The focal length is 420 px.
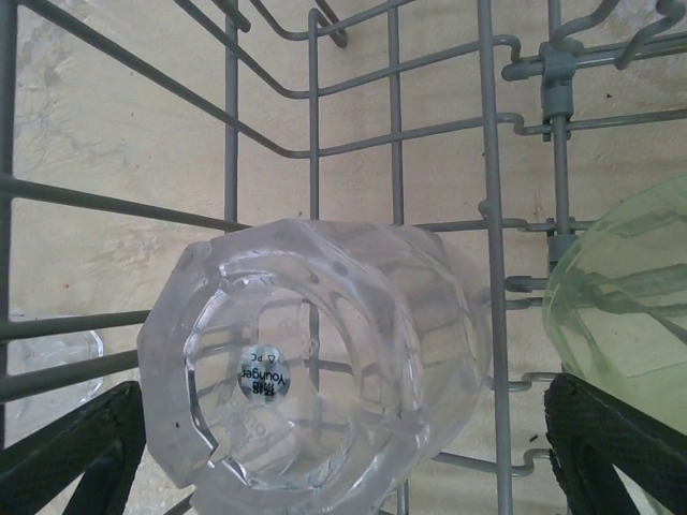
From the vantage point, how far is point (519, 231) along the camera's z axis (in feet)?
0.637

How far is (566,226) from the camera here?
0.165m

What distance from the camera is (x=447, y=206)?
8.16 inches

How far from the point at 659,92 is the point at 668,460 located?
7.03 inches

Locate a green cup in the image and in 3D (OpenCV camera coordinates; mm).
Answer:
(634,300), at (122, 19, 171)

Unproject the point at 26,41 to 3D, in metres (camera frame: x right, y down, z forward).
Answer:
(-0.245, -0.167, 0.324)

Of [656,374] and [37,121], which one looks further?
[37,121]

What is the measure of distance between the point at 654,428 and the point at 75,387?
0.321 m

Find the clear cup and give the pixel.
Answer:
(322, 364)

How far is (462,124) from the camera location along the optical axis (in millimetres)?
205

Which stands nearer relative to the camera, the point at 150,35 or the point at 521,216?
the point at 521,216

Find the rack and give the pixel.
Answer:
[491,130]

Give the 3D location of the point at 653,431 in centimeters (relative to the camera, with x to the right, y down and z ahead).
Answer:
(5.0, 2.8, 6.6)

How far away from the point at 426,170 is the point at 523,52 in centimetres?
7.0

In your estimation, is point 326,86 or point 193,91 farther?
point 193,91

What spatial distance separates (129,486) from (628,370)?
0.183 m

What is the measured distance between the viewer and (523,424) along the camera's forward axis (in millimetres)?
189

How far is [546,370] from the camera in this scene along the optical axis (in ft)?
0.614

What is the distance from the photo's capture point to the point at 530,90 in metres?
0.194

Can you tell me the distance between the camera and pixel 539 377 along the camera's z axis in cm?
18.7
